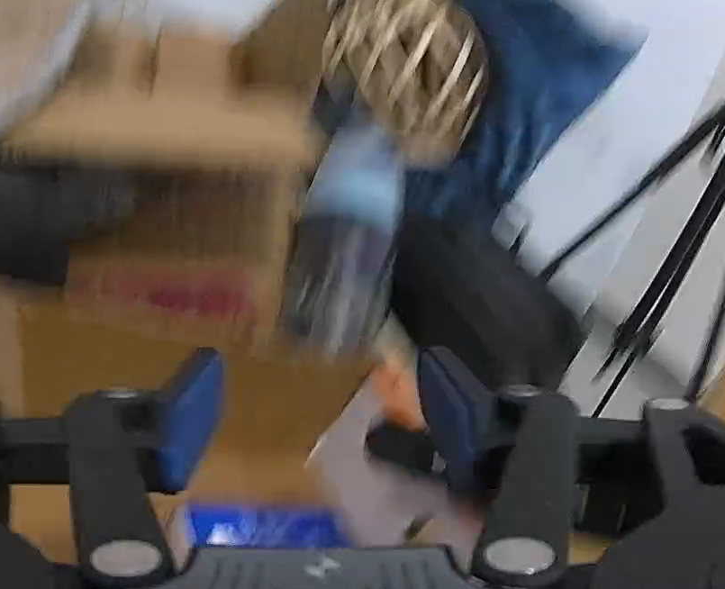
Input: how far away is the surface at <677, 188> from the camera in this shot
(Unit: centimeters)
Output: 117.4 cm.
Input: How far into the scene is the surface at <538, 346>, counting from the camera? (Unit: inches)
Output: 16.0 in.
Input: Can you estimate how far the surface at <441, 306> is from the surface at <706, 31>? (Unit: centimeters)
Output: 99.2 cm.
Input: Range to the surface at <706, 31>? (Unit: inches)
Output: 42.1 in.
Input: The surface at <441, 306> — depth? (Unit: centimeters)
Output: 44.0 cm.
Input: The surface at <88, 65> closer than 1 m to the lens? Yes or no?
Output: Yes.
